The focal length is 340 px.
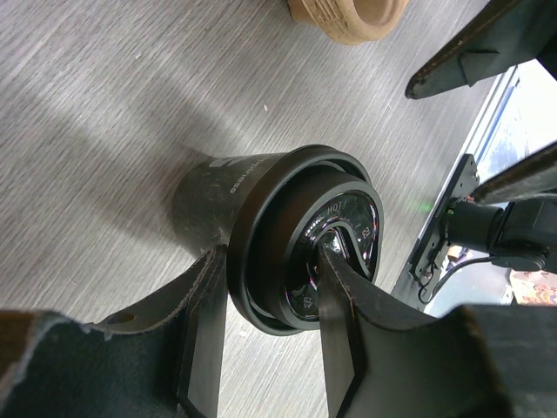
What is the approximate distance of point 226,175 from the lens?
6.49 inches

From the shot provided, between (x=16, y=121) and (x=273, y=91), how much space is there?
0.508ft

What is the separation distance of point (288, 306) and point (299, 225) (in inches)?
1.35

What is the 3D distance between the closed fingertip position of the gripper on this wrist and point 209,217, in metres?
0.039

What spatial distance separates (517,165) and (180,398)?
140 mm

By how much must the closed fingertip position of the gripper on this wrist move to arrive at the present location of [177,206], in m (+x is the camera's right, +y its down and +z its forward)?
(-0.058, -0.021, 0.055)

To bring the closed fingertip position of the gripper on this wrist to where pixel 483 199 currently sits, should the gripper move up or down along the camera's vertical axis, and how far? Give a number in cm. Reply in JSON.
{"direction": "up", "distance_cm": 2.3}

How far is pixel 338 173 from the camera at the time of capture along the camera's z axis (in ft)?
0.469

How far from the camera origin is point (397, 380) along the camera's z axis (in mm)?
53

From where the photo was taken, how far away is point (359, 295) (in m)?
0.089

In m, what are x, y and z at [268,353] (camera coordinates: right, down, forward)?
(-0.009, 0.124, 0.295)

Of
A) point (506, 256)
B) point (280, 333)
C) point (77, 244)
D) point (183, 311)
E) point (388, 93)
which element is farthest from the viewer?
point (506, 256)

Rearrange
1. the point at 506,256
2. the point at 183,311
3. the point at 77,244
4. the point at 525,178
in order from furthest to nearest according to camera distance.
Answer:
the point at 506,256 > the point at 77,244 > the point at 525,178 > the point at 183,311

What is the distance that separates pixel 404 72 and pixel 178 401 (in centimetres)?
36.7

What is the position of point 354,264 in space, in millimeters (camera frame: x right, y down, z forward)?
(35, 25, 161)

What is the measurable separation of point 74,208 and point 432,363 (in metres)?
0.185

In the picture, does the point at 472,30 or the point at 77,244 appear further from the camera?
the point at 77,244

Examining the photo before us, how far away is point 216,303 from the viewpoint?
0.343 ft

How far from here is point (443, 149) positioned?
444 millimetres

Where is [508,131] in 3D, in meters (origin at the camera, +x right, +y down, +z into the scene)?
(0.401, -0.139, 0.592)

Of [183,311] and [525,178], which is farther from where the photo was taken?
[525,178]

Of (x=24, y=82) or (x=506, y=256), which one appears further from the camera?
(x=506, y=256)

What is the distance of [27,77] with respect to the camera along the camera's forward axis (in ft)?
0.502

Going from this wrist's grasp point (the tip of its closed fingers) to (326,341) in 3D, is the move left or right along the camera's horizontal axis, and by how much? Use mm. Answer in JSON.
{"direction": "right", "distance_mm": 18}

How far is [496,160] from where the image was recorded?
0.575 m

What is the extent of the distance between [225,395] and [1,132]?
0.764 ft

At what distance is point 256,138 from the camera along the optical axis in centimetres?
24.4
